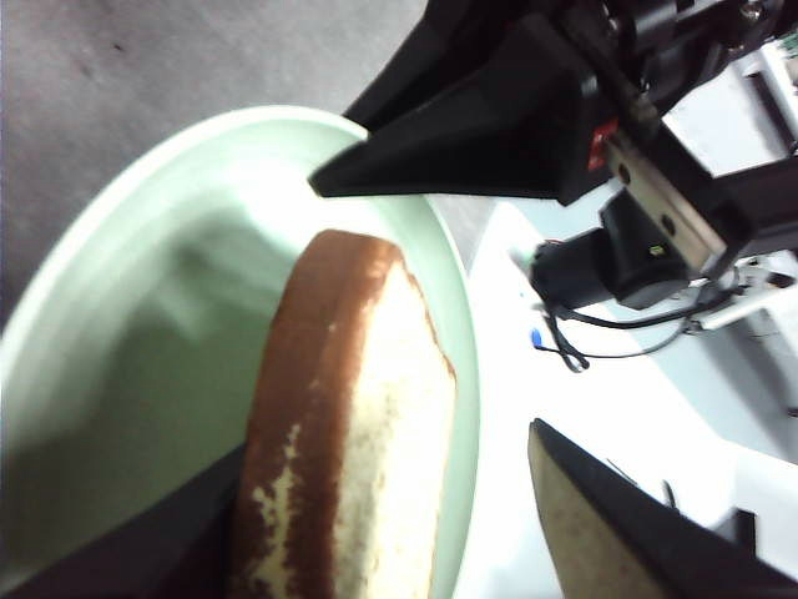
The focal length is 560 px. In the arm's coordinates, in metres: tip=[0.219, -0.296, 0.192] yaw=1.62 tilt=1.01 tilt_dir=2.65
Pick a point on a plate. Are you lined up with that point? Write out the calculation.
Plate: at (149, 312)
Where the gripper would land, going straight down: (413, 436)
Error right in the picture ~ -0.049 m
Error up in the picture ~ 0.031 m
Picture right, in the arm's axes = (cos(yaw), sin(yaw)) = (cos(1.62), sin(1.62)) = (-0.049, 0.999)
Picture up, in the arm's axes = (-sin(yaw), cos(yaw)) = (-0.999, -0.049)
Move = error right * picture right + error up * picture up = -0.049 * (-0.049, 0.999) + 0.031 * (-0.999, -0.049) = (-0.029, -0.050) m
Target = tip + move = (0.219, -0.296) + (-0.029, -0.050) = (0.190, -0.346) m
Length of the move = sqrt((-0.029)**2 + (-0.050)**2) = 0.058 m
Lined up (within 0.02 m)? 0.058 >= 0.02, so no
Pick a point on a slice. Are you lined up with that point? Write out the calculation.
Slice: at (387, 449)
Where the gripper would land, going straight down: (413, 436)
Error right in the picture ~ -0.019 m
Error up in the picture ~ -0.007 m
Picture right, in the arm's axes = (cos(yaw), sin(yaw)) = (cos(1.62), sin(1.62)) = (-0.049, 0.999)
Picture up, in the arm's axes = (-sin(yaw), cos(yaw)) = (-0.999, -0.049)
Move = error right * picture right + error up * picture up = -0.019 * (-0.049, 0.999) + (-0.007) * (-0.999, -0.049) = (0.008, -0.019) m
Target = tip + move = (0.219, -0.296) + (0.008, -0.019) = (0.227, -0.315) m
Length of the move = sqrt(0.008**2 + (-0.019)**2) = 0.021 m
Lined up (within 0.02 m)? 0.021 >= 0.02, so no
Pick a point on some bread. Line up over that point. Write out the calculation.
Bread: at (348, 423)
Where the gripper would land, going straight down: (413, 436)
Error right in the picture ~ -0.032 m
Error up in the picture ~ -0.006 m, ignoring height (the point only appears above the landing spot because of the viewpoint)
Picture right, in the arm's axes = (cos(yaw), sin(yaw)) = (cos(1.62), sin(1.62)) = (-0.049, 0.999)
Picture up, in the arm's axes = (-sin(yaw), cos(yaw)) = (-0.999, -0.049)
Move = error right * picture right + error up * picture up = -0.032 * (-0.049, 0.999) + (-0.006) * (-0.999, -0.049) = (0.008, -0.032) m
Target = tip + move = (0.219, -0.296) + (0.008, -0.032) = (0.227, -0.328) m
Length of the move = sqrt(0.008**2 + (-0.032)**2) = 0.033 m
Lined up to begin with (within 0.02 m)? 0.033 >= 0.02, so no
